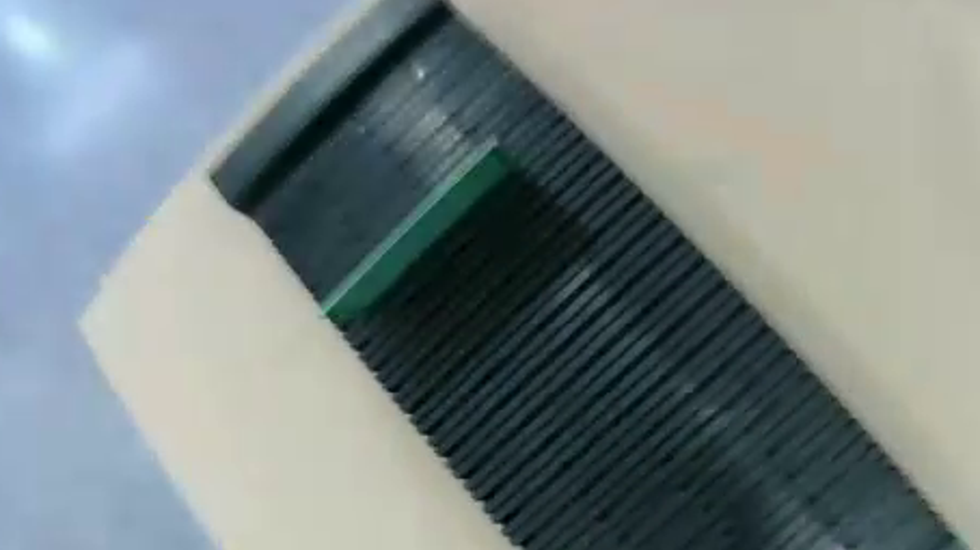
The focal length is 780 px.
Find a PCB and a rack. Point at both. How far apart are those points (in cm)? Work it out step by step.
PCB: at (417, 227), depth ~ 37.4 cm
Rack: at (633, 466), depth ~ 39.5 cm
Gap in the image plane ~ 16.0 cm
Depth gap = 39.5 - 37.4 = 2.1 cm
Total distance = sqrt(gap in the image plane**2 + depth gap**2) = sqrt(16.0**2 + 2.1**2) = 16.1 cm
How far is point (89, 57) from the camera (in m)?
1.484
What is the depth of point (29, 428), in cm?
142.3
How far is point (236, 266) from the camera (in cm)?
46.6
